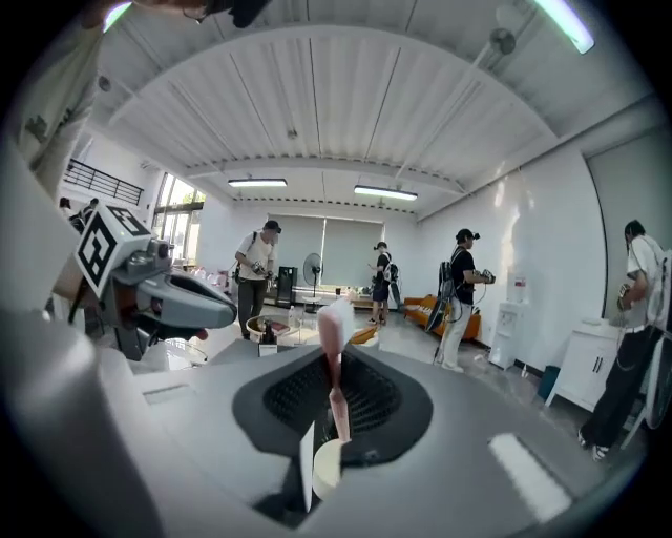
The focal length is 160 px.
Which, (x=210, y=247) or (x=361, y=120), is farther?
(x=210, y=247)

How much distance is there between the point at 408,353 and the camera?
2.017 metres

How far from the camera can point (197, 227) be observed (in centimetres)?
414.5

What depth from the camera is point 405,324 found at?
3.200 meters

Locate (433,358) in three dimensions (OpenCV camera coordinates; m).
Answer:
(1.325, 1.288, 1.829)

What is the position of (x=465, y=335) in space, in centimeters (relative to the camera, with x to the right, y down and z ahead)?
(205.0, 111.4, 201.7)

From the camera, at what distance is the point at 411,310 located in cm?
320.4

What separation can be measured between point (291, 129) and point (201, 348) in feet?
9.910

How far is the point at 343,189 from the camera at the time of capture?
3229mm

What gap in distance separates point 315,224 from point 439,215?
3.094 meters

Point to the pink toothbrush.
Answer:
(332, 353)

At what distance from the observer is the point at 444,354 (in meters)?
1.596

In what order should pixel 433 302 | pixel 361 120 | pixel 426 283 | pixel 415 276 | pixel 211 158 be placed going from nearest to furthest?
pixel 361 120 < pixel 211 158 < pixel 433 302 < pixel 426 283 < pixel 415 276

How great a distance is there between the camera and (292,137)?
169.2cm

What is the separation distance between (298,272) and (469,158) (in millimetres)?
4229

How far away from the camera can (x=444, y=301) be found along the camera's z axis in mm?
1611

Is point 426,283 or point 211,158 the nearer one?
point 211,158

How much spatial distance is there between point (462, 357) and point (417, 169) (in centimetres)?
295.4
